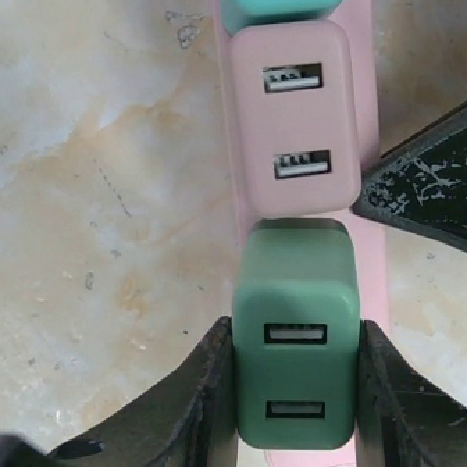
Operator: Would the slim pink power strip at (373, 249) need a longer hook than the green plug at (295, 302) to pull it in to the camera? Return JSON.
Robot: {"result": "yes"}
Operator: If a tool sweeps the slim pink power strip at (373, 249) leftward in the camera image, does the slim pink power strip at (373, 249) get closer to the green plug at (295, 302)? Return JSON.
Robot: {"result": "yes"}
Operator: From the camera's viewpoint, on which side of the slim pink power strip at (373, 249) is the green plug at (295, 302) located: right or left? Return JSON.
Robot: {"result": "left"}
